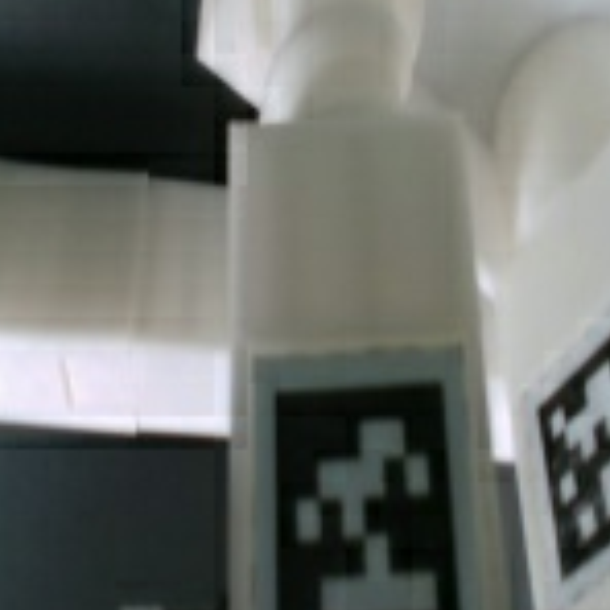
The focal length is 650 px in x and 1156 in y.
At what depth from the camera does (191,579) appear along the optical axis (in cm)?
26.6

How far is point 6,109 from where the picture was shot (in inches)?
6.22

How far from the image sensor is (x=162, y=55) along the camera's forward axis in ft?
0.495

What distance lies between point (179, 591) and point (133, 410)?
0.410ft

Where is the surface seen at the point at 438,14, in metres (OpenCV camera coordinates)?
(0.029, -0.035, 0.139)

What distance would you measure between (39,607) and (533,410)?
22.4 cm

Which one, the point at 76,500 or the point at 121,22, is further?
the point at 76,500

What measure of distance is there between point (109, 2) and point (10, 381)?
54 mm

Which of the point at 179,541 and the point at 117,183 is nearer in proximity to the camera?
the point at 117,183

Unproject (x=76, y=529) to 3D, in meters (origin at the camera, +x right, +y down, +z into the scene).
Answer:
(-0.086, 0.047, 0.247)

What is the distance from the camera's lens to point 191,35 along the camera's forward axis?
0.148 meters

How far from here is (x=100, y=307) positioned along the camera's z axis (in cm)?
15.2

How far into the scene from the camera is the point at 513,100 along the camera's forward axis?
143 millimetres

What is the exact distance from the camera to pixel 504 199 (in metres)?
0.141

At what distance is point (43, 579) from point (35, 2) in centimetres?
16.0

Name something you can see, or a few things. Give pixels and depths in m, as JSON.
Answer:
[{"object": "round peg", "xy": [327, 22], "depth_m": 0.085}]

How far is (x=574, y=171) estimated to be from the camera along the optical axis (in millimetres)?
125

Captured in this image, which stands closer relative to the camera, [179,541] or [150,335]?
[150,335]
